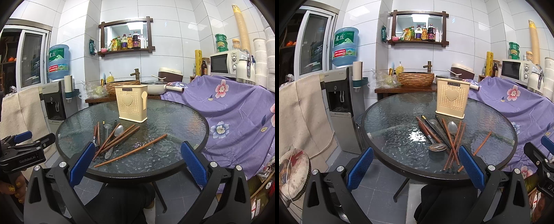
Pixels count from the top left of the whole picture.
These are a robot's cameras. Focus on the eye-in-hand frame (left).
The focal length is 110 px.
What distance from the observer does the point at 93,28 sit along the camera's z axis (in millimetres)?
1002

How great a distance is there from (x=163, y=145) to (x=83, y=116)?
48.5 cm

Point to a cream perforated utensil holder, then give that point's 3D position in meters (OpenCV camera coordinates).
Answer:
(131, 104), at (-0.024, -0.028, 0.454)

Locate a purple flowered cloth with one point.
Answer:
[232,110]

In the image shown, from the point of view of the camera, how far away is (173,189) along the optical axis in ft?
2.243

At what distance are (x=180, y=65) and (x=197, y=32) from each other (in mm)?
664

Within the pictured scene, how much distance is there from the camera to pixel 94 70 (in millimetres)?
1248

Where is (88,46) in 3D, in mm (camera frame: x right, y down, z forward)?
(-586, -774, 997)

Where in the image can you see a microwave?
[227, 62]

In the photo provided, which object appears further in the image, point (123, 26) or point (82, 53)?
point (123, 26)

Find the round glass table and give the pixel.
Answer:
(180, 120)

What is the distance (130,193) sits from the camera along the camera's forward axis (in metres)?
0.232

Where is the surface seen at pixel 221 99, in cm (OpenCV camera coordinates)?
(63.0, -8.7, 60.5)

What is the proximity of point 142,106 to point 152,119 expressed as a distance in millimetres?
88

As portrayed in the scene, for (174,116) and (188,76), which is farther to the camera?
(188,76)

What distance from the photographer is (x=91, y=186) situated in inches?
28.93

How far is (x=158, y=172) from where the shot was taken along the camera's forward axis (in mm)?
202

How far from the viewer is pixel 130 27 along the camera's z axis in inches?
45.57

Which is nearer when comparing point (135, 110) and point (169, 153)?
point (169, 153)

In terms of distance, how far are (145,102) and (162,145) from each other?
215 mm

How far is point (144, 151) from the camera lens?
28.3 centimetres
